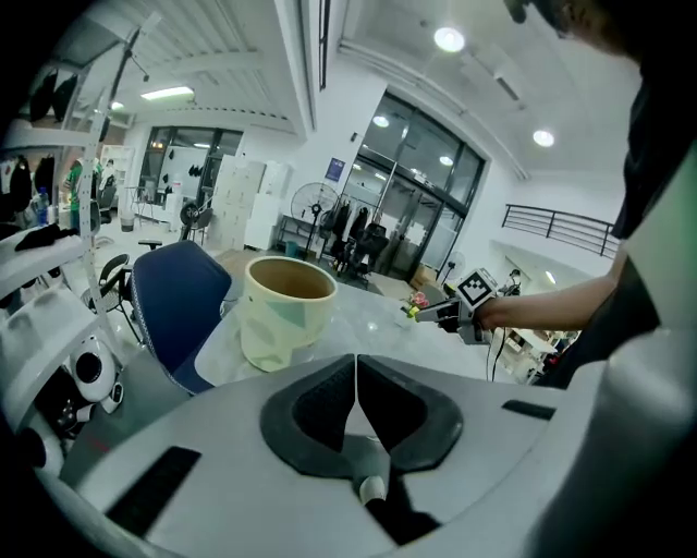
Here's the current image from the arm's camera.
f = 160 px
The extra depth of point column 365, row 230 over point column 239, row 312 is 2.1 m.
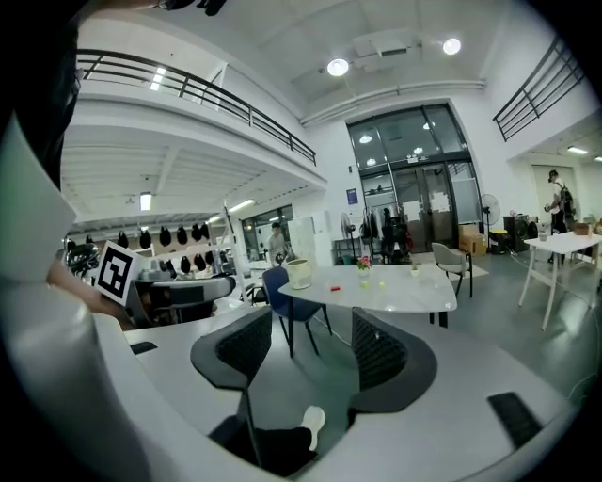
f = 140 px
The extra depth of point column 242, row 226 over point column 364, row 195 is 2.1 m.
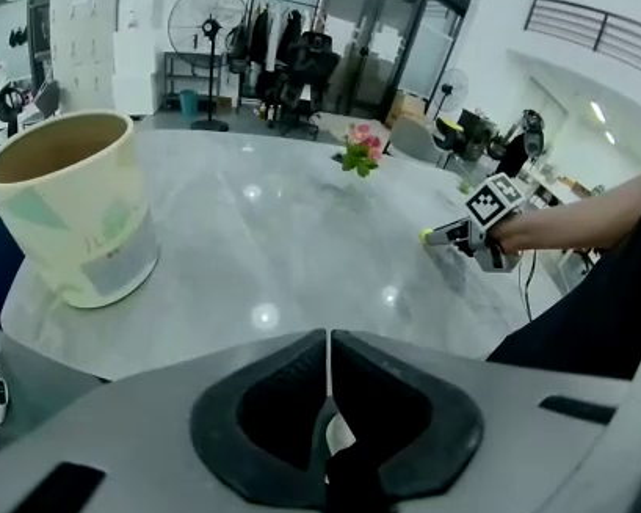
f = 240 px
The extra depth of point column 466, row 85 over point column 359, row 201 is 2.5 m.
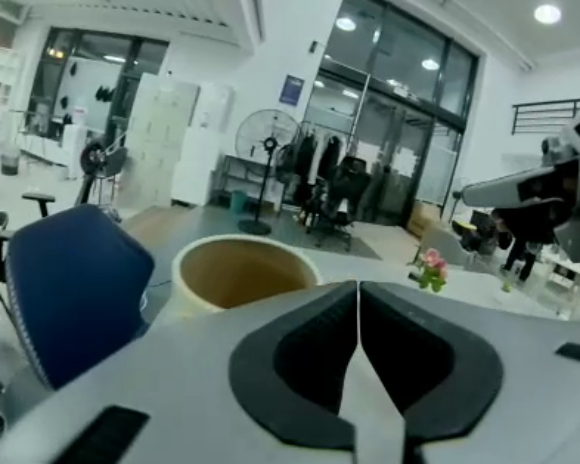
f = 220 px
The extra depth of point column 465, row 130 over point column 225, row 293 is 3.1 m.
